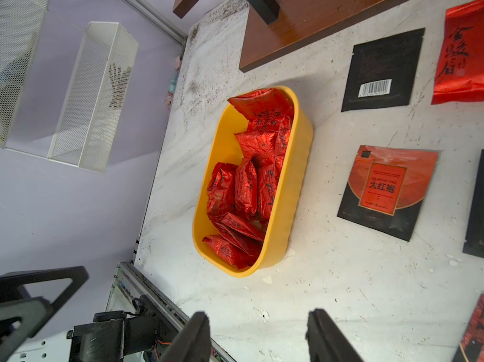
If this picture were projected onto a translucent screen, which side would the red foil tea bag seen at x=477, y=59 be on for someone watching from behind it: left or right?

Left.

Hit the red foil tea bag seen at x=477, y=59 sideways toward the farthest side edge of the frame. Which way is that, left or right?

Left.

